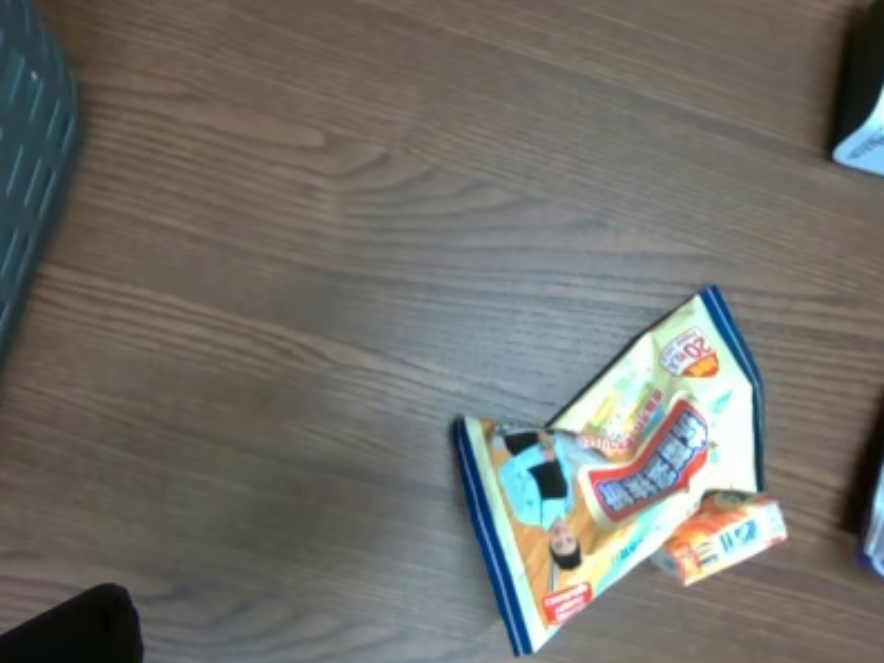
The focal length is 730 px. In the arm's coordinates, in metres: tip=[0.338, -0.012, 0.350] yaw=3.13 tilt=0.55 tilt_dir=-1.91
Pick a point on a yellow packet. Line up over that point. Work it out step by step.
Yellow packet: at (583, 485)
Spot straight below the gripper: (393, 458)
Error right in the image: about 0.107 m
Error up in the image: about -0.013 m
Image right, in the arm's axes = (cos(yaw), sin(yaw)) = (cos(3.13), sin(3.13)) = (-1.000, 0.012)
Image up, in the arm's axes = (-sin(yaw), cos(yaw)) = (-0.012, -1.000)
Move = error right * image right + error up * image up = 0.107 * (-1.000, 0.012) + (-0.013) * (-0.012, -1.000) = (-0.107, 0.014) m
Target = tip + move = (0.338, -0.012) + (-0.107, 0.014) = (0.231, 0.002) m
Length of the move = sqrt((-0.107)^2 + 0.014^2) = 0.108 m
Lined up to begin with (within 0.02 m)? 0.108 >= 0.02, so no
